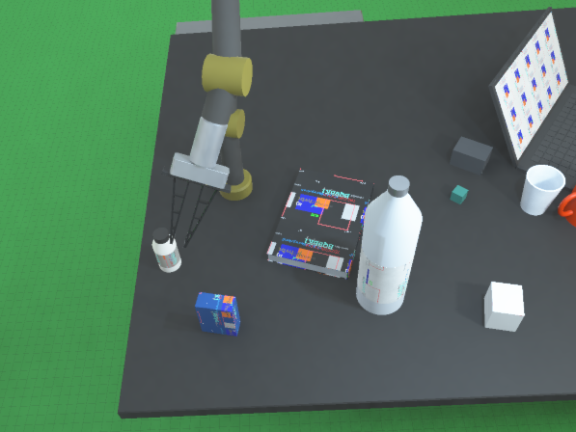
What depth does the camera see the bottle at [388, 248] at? The camera is 91.7 centimetres from the bottle at [388, 248].
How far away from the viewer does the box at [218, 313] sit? It's roughly 100.2 centimetres from the lens.
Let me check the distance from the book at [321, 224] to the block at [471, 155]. Around 36.2 centimetres, point to point.
